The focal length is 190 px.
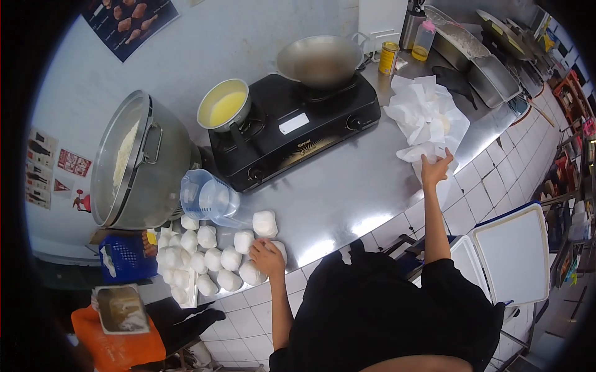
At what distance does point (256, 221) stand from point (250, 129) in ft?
0.98

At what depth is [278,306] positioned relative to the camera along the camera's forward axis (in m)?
0.41

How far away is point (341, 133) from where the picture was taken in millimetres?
594

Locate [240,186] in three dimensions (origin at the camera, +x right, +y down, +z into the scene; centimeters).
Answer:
(-25.1, 0.7, 59.7)

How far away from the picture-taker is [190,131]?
0.79 meters

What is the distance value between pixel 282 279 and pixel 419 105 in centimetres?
69.5

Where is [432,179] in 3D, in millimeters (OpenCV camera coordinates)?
(311, -14, 446)

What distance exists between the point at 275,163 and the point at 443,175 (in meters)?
0.51

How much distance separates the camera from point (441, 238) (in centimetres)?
36.3

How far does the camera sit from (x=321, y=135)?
56.9 cm

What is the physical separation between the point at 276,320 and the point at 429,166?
22.71 inches

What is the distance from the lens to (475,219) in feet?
3.76

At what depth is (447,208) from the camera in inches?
49.70

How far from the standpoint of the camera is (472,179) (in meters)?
1.23

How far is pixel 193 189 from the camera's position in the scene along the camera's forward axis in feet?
1.94

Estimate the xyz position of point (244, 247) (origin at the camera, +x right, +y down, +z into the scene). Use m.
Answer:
(-0.226, 0.198, 0.544)

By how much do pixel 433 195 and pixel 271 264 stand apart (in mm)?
472

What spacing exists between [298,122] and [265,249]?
15.46 inches
